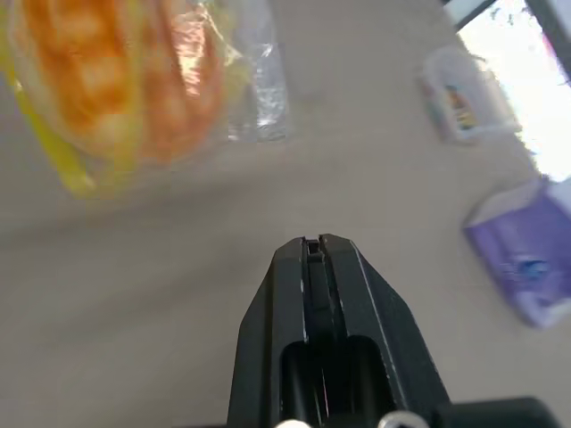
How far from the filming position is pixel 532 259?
28.7cm

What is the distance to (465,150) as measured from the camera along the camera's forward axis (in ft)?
1.252

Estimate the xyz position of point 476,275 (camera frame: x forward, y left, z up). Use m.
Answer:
(0.307, -0.169, -0.054)

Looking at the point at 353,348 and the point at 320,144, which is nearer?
the point at 353,348

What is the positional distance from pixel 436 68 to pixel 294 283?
38.3 cm

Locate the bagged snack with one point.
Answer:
(107, 79)

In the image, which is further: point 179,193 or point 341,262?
point 179,193

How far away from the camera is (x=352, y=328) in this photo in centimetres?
6.1

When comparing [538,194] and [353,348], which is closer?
[353,348]

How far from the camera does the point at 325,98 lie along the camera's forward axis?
10.86 inches

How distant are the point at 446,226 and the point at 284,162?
17.1 centimetres

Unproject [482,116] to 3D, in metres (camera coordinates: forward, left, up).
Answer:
(0.383, -0.217, 0.108)

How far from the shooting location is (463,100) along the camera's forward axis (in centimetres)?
38.6

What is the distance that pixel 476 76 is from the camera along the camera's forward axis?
39.2 cm

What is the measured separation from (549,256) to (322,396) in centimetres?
29.9

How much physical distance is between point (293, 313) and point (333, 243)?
2.6 centimetres

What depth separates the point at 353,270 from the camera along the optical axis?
7.4 cm

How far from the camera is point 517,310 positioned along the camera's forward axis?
31.8cm
